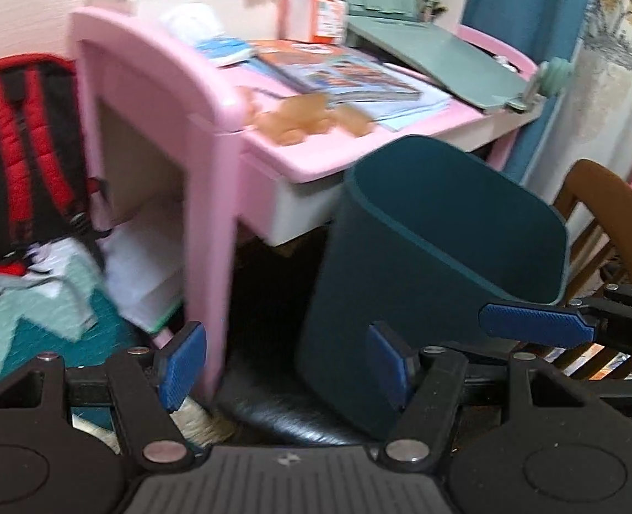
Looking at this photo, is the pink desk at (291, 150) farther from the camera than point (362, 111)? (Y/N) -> N
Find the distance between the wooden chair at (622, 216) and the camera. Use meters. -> 0.474 meters
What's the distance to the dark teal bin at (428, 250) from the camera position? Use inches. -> 12.3 inches
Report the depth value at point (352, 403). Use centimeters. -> 48.7 centimeters
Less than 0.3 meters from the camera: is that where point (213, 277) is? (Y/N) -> N
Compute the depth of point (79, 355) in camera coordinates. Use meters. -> 0.555 meters
